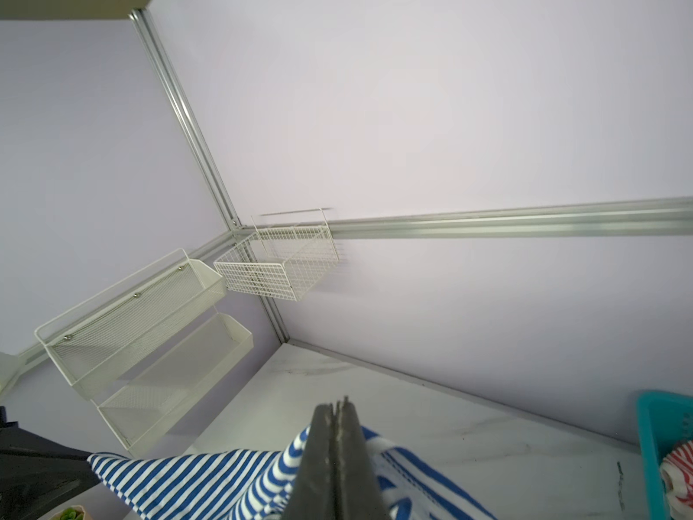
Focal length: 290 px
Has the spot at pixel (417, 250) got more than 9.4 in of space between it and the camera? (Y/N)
Y
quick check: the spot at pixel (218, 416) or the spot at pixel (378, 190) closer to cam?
The spot at pixel (378, 190)
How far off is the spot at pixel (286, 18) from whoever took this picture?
Roughly 19.2 in
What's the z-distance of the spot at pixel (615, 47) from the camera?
Roughly 12.6 in
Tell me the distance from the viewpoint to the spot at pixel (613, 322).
Roughly 17.7 in
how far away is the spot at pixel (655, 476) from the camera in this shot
Roughly 15.1 in
